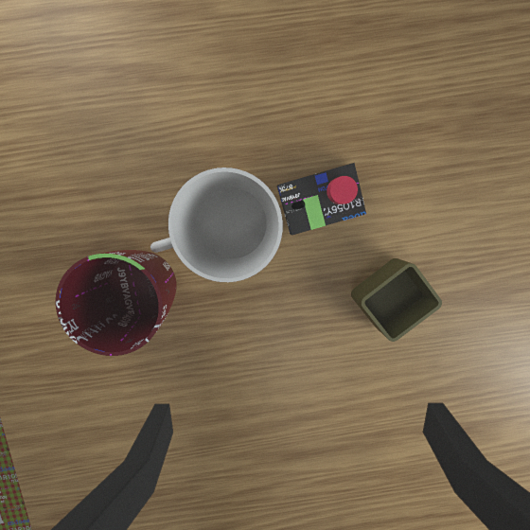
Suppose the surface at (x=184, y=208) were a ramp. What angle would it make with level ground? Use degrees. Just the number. 84
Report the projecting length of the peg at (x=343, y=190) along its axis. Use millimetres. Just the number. 17
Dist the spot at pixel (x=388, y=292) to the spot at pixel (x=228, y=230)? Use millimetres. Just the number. 195
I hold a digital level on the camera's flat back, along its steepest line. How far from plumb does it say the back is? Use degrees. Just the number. 81
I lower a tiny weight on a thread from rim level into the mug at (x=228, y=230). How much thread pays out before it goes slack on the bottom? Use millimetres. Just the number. 73
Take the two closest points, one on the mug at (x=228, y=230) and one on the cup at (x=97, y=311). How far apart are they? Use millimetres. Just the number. 8
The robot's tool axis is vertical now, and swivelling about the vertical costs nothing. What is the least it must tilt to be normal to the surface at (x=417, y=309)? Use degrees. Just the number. 90
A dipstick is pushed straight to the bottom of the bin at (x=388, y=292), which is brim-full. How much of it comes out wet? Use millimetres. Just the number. 36
